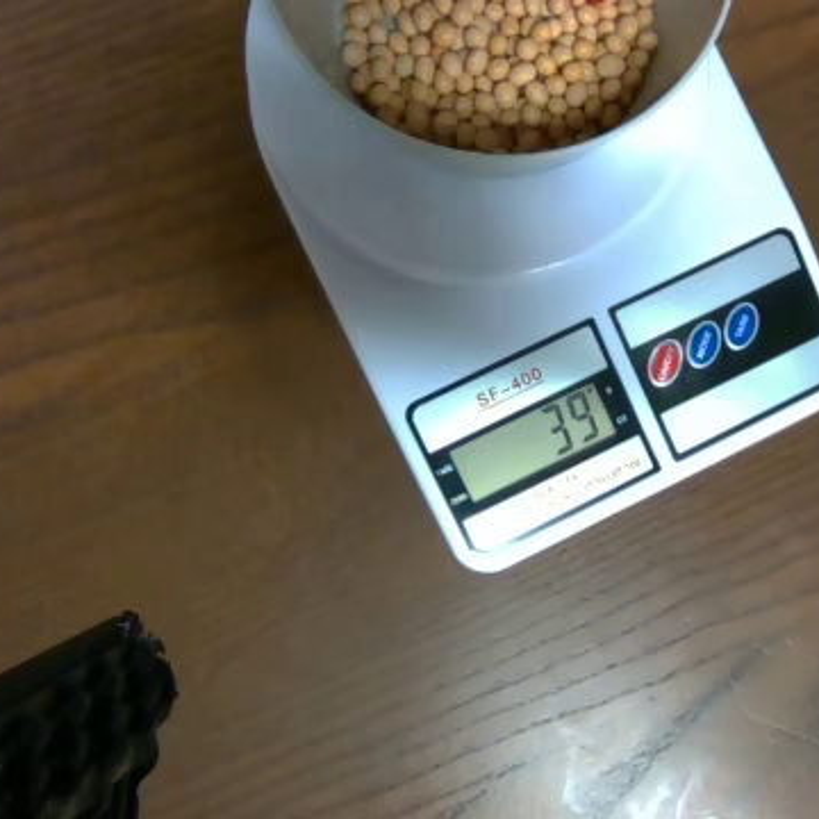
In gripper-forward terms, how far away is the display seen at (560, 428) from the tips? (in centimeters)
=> 14.3 centimeters
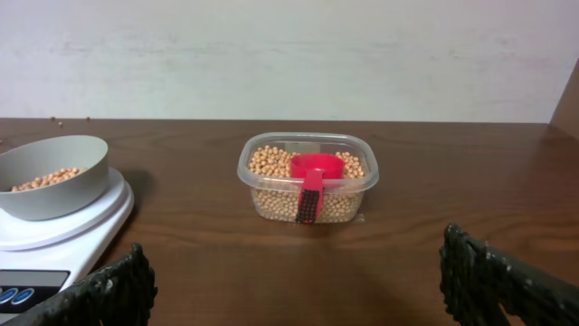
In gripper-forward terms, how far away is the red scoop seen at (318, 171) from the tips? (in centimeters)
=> 21.6 centimeters
